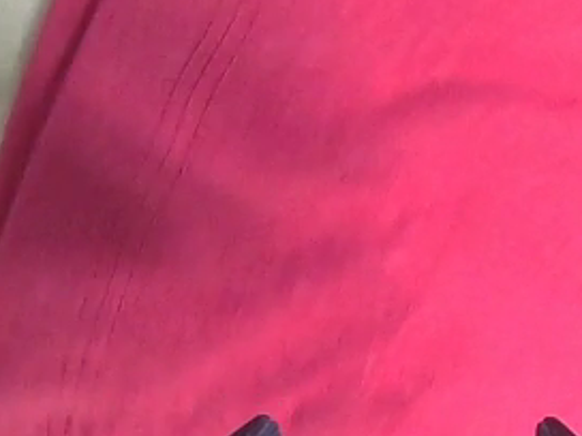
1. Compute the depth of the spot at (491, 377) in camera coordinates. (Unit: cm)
21.8
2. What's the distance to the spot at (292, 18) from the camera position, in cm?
15.8
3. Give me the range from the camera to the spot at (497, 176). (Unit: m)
0.187
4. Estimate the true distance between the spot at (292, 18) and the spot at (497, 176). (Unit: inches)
2.3
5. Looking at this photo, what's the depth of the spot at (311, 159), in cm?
17.1
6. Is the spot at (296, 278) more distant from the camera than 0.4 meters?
no
